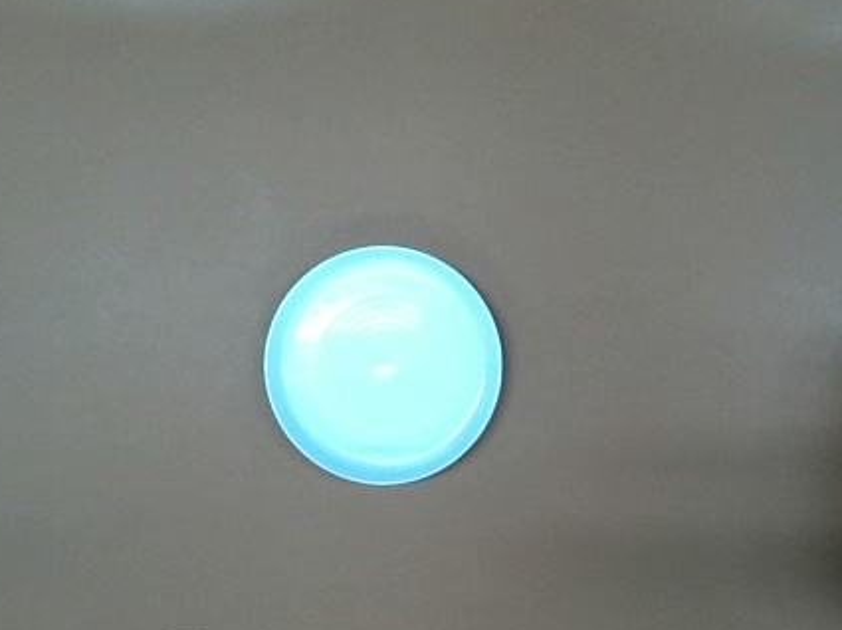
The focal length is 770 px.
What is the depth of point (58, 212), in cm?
61.9
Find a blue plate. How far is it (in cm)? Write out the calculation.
Position in the image: (383, 365)
Edge pixels: (264, 365), (502, 365)
Size in the image = 502 - 264 = 238 px
True size ≈ 18.8 cm
Distance from the camera = focal length · true size / size in the image = 770 · 18.8 / 238 = 60.8 cm
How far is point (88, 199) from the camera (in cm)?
61.8
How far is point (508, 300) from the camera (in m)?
0.613
